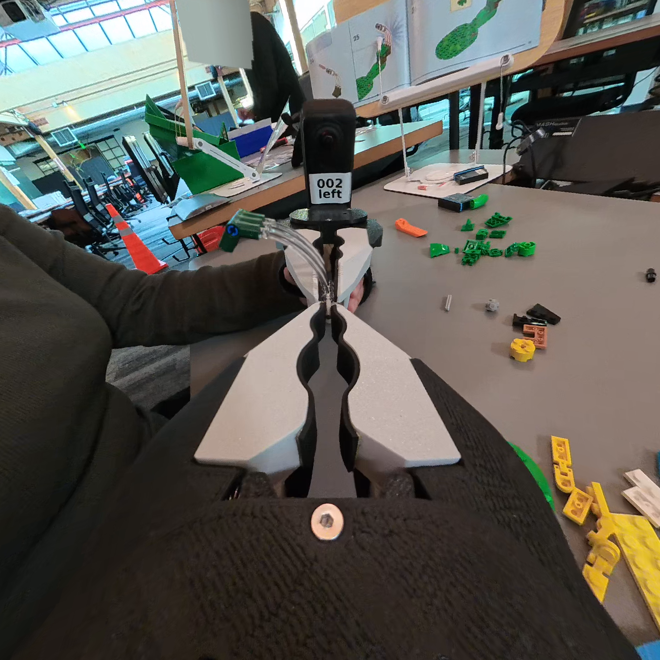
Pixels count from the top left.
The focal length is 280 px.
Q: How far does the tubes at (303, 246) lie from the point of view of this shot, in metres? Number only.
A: 0.145
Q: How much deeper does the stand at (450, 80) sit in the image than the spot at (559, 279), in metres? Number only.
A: 0.185
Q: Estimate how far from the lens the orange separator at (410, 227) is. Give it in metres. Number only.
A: 0.449
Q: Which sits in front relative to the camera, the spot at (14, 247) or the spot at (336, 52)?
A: spot at (14, 247)
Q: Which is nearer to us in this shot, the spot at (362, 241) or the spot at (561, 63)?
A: spot at (362, 241)
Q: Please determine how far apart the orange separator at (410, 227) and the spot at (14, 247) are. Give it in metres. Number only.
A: 0.464
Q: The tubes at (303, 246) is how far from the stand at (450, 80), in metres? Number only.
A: 0.538
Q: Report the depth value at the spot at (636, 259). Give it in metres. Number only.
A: 0.270
